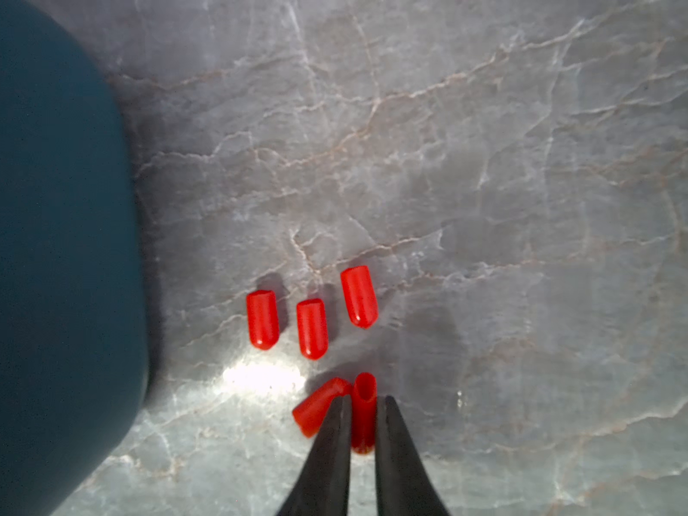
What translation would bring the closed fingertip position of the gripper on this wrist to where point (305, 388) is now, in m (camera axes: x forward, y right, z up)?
(0.008, -0.019, 0.006)

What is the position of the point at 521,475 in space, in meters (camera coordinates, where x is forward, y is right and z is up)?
(0.099, 0.062, -0.071)

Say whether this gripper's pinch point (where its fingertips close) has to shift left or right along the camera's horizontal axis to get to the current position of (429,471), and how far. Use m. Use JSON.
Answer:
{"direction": "right", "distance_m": 0.025}

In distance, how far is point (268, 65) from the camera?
0.304 feet

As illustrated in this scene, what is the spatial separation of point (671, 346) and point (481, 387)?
0.061 m

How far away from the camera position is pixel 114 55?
98 mm

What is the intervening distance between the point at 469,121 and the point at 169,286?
11.3 centimetres

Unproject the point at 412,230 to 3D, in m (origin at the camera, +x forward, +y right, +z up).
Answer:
(0.093, 0.023, 0.009)

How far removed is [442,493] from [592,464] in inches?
2.04

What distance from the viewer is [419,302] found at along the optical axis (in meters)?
0.096

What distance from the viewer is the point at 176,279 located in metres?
0.105

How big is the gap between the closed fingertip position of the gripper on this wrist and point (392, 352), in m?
0.022

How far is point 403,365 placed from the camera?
0.099m

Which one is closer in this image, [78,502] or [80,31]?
[80,31]

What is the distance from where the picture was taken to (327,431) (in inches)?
3.23

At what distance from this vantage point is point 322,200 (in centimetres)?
9.6

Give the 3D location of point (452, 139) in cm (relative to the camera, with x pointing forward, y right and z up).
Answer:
(8.9, 3.4, 3.5)

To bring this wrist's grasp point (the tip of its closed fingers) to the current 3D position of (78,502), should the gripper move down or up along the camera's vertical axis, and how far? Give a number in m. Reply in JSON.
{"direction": "down", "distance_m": 0.040}

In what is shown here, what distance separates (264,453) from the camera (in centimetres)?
10.9

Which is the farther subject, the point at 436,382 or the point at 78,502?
the point at 78,502

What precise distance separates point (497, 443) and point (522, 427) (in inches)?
0.40

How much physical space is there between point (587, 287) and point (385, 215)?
0.068 m

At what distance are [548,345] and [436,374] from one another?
38 mm

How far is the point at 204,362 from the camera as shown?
0.108 meters
